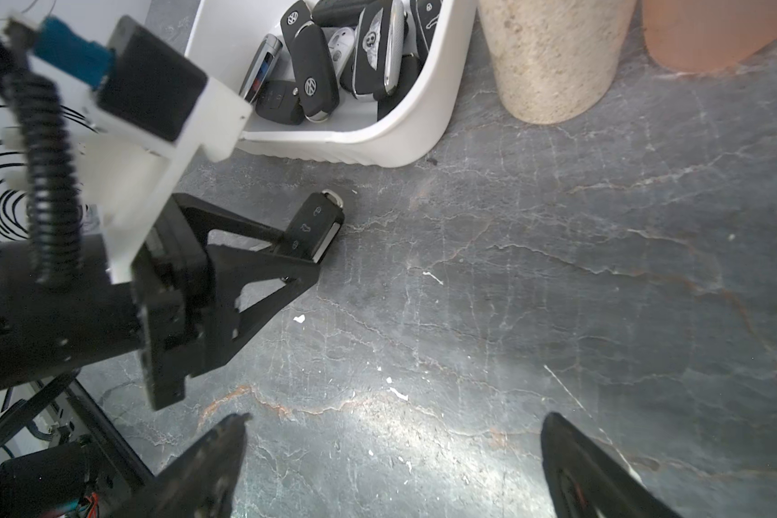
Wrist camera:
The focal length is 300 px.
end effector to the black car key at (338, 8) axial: 0.243 metres.
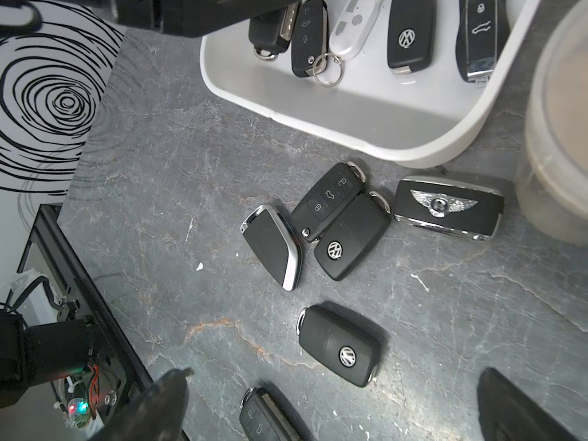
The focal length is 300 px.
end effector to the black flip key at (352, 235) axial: 0.128 metres.
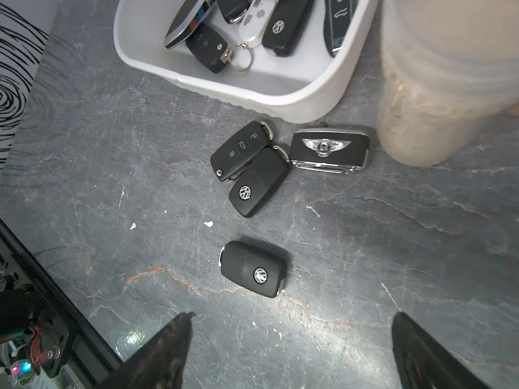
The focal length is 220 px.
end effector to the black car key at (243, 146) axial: 0.144 metres.
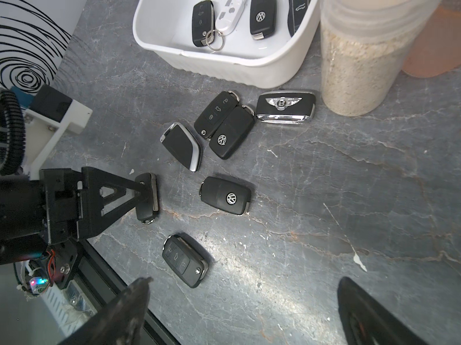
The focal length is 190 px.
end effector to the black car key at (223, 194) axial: 0.131 metres.
